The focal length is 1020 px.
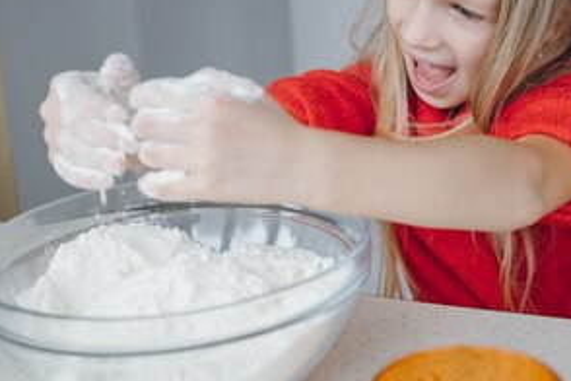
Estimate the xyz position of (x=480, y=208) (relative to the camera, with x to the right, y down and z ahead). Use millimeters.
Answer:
(178, 17, 922)

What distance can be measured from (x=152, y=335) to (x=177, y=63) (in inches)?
66.4

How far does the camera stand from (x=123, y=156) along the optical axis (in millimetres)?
875

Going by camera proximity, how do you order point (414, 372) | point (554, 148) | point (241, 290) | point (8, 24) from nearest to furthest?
point (414, 372)
point (241, 290)
point (554, 148)
point (8, 24)

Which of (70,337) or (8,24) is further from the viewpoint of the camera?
(8,24)

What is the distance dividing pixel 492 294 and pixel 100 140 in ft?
2.07

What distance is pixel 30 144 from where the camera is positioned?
2.07 m

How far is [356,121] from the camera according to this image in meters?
1.41

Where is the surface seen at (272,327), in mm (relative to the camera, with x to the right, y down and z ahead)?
(-9, 103, 774)

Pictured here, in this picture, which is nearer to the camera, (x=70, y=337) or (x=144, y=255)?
(x=70, y=337)

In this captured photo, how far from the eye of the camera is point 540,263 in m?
1.26

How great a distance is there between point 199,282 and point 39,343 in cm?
14

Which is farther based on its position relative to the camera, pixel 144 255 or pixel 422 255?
pixel 422 255

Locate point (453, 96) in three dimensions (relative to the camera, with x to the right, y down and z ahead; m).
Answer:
(0.21, -0.12, 1.25)

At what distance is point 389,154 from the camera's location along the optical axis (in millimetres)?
851

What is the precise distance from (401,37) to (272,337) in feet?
1.75

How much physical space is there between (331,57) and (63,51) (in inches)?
24.7

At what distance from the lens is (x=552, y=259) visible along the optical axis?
1.26m

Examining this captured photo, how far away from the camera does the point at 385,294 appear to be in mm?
1436

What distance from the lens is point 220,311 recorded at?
0.77m

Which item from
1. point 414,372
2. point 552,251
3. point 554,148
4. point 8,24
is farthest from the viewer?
point 8,24

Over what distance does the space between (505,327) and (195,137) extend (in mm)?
379

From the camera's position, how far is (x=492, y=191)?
92 centimetres
